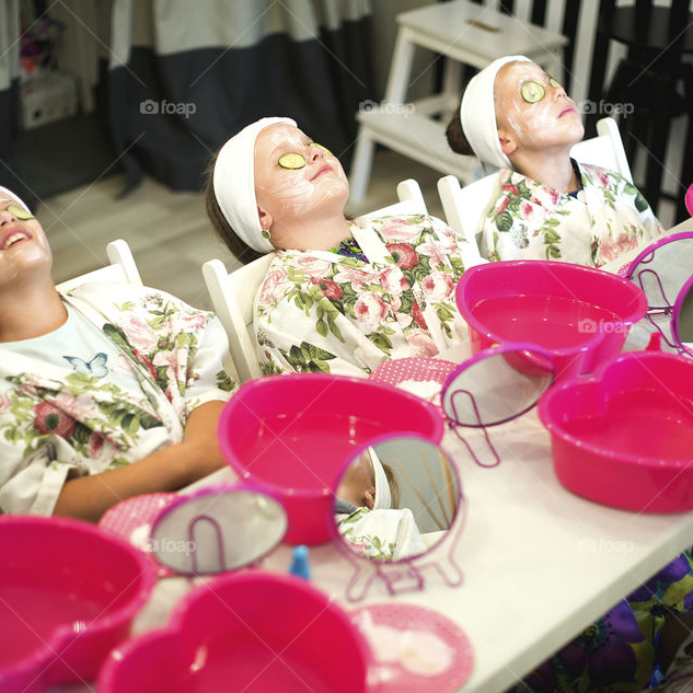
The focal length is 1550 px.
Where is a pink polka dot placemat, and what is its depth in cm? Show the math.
Position in the image: (415, 653)
Endpoints: (356, 609), (460, 686)
Size in the image = √((460 − 356)² + (686 − 609)²) = 129 px
Actual size ≈ 15.5 cm
Depth = focal length × actual size ÷ size in the image = 1550 × 15.5 ÷ 129 = 186.2 cm
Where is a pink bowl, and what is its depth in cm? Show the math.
Position in the image: (313, 437)
Endpoints: (230, 463), (429, 404)
Size in the image = √((429 − 230)² + (463 − 404)²) = 208 px
Actual size ≈ 28.3 cm
Depth = focal length × actual size ÷ size in the image = 1550 × 28.3 ÷ 208 = 210.9 cm
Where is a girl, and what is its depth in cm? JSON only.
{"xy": [64, 369], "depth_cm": 232.3}
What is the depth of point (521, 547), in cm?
199.7
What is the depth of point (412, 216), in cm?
276.0
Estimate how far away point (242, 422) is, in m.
2.091
